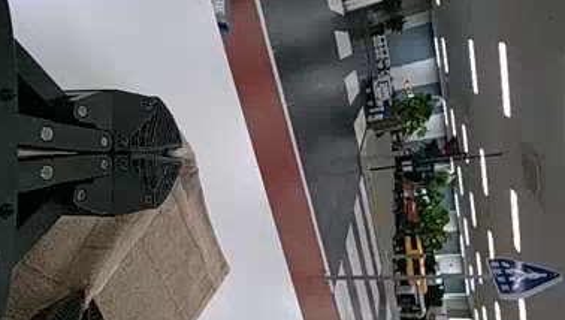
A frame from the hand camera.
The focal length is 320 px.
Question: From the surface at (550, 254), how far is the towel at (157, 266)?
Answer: 5.8 metres

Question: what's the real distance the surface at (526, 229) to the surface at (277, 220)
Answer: 5.0 metres

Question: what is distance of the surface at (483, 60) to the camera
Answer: 6.4 metres

